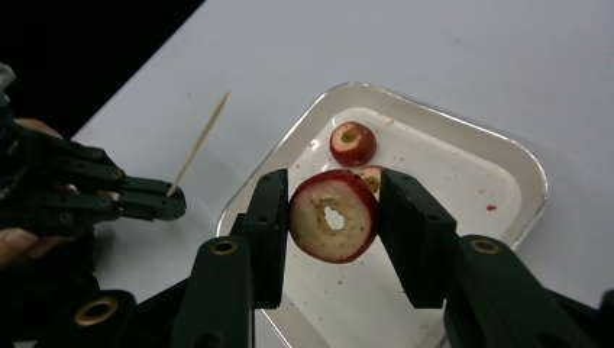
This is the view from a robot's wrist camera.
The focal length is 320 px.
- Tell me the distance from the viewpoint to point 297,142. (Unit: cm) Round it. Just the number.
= 23
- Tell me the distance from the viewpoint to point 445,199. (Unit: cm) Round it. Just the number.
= 17
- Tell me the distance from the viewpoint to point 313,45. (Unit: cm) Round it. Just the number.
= 29
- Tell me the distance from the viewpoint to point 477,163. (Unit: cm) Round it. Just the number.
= 17
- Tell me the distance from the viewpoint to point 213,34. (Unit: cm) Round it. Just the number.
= 40
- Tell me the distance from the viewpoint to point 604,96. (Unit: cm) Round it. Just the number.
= 16
